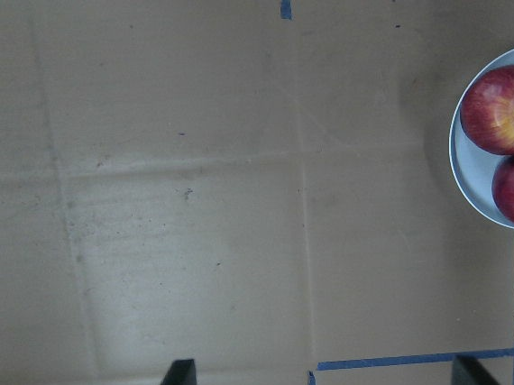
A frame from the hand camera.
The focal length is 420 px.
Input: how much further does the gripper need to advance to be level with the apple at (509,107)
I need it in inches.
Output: 8.2 in
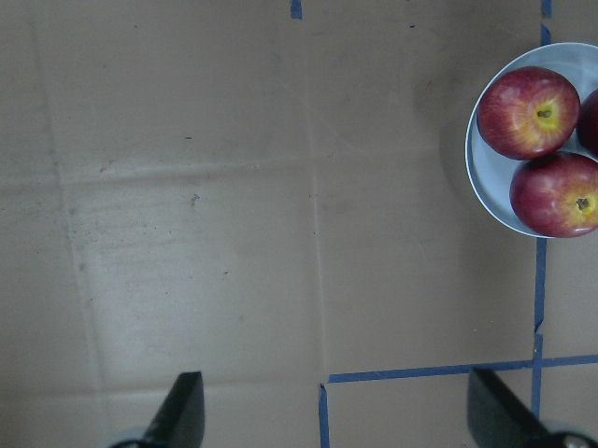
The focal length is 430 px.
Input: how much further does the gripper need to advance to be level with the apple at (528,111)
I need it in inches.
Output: 8.2 in
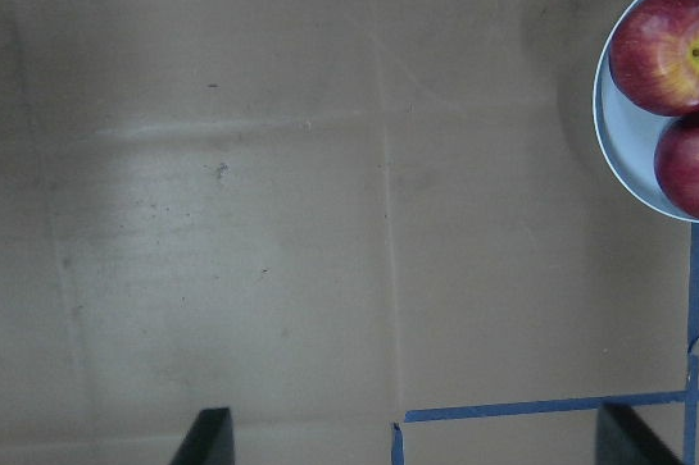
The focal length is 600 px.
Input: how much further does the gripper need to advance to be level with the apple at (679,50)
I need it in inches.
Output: 8.2 in
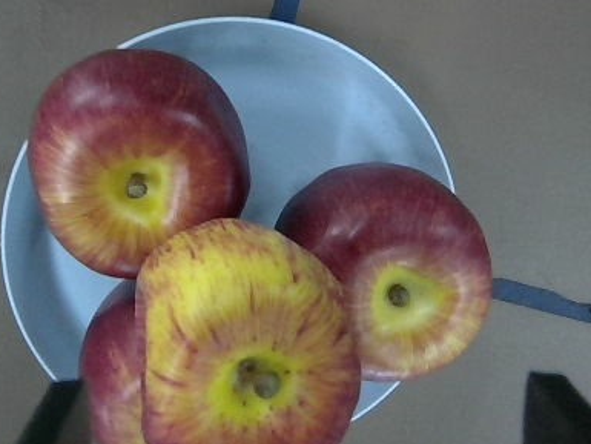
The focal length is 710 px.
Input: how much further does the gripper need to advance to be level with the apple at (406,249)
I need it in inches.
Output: 3.0 in
